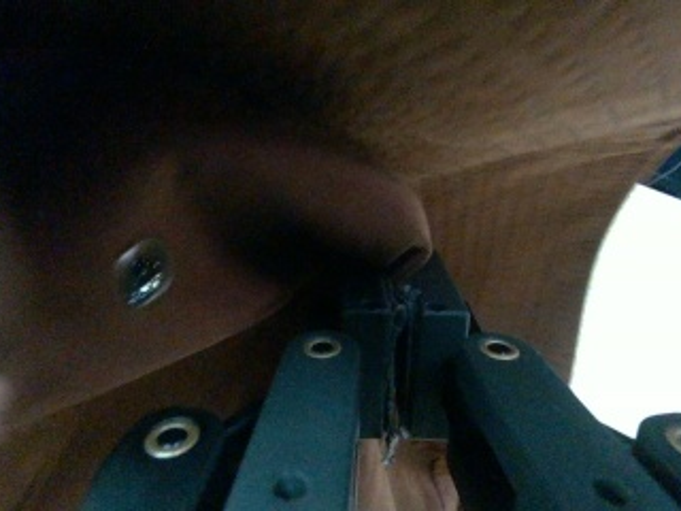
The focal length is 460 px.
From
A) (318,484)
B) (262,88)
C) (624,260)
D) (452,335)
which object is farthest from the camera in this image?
(624,260)

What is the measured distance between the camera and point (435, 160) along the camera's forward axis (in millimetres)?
95

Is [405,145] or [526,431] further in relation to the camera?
[405,145]

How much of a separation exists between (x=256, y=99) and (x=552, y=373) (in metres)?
0.076

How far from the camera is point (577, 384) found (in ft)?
1.163

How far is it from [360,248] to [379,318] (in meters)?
0.020

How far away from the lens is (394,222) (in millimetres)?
95

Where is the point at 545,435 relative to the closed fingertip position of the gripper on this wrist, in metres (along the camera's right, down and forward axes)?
(0.017, 0.015, -0.056)

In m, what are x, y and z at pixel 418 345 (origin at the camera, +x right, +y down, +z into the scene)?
(0.013, 0.015, 0.079)

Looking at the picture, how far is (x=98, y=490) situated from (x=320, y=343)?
0.036m

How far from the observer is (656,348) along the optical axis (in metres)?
0.376

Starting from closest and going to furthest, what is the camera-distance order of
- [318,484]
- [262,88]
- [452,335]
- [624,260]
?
[318,484]
[452,335]
[262,88]
[624,260]

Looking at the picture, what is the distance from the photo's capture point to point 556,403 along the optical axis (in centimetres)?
6.2

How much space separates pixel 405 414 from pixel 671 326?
41.0cm

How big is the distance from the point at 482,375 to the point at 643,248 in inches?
20.33

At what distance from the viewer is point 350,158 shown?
8.9 cm

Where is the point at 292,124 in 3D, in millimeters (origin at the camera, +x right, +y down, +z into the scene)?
(-10, -27, 95)

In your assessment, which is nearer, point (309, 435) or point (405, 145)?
point (309, 435)

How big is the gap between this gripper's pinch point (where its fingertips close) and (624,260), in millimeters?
459

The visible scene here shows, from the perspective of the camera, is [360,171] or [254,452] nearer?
[254,452]

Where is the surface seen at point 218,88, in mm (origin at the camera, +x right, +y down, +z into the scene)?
(-24, -33, 91)

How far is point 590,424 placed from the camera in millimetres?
58

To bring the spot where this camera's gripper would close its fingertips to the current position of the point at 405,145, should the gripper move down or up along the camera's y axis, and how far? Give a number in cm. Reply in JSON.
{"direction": "up", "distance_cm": 2.9}

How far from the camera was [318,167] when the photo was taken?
88 mm

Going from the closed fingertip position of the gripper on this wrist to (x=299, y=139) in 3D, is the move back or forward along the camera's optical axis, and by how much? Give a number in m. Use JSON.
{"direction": "back", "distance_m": 0.022}

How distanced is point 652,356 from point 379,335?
383mm

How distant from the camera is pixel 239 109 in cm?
9.0
